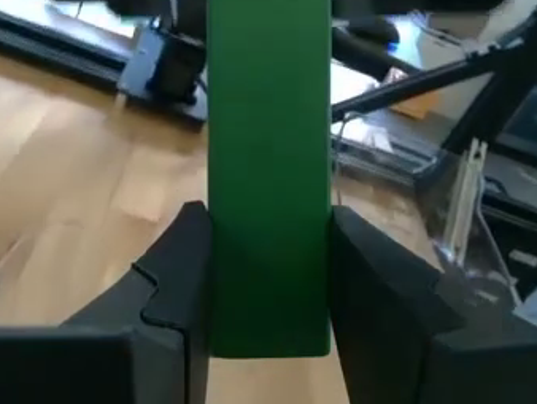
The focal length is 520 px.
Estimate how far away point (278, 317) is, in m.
0.10
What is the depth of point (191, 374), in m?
0.07
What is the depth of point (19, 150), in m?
0.49
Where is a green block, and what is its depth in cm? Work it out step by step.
Pixel: (270, 15)
Opposite edges: (208, 168), (329, 168)
Apparent size = 329 − 208 = 121 px
Actual size ≈ 2.3 cm
Depth = focal length × actual size / apparent size = 520 × 2.3 / 121 = 9.9 cm
